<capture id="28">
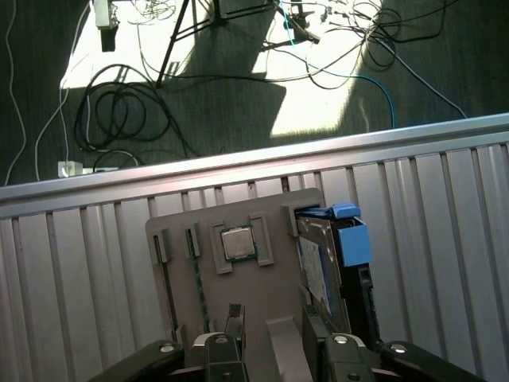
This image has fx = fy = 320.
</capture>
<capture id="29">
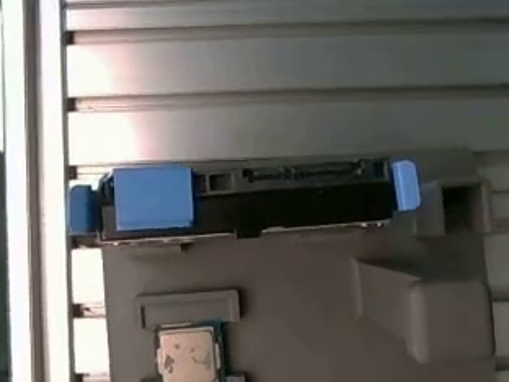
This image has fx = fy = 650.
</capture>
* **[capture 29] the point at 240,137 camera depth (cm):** 38
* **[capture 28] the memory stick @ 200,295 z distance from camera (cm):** 35
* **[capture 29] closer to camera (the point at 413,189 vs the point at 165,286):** point at 413,189
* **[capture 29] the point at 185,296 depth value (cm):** 36
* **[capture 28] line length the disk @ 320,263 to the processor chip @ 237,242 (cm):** 12
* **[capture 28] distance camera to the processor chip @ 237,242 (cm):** 35
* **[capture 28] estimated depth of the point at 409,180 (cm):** 38
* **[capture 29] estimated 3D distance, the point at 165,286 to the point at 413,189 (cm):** 19
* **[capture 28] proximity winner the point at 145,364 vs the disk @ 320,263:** point at 145,364
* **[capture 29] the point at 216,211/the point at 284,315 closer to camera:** point at 216,211
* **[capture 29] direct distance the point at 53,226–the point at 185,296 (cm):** 9
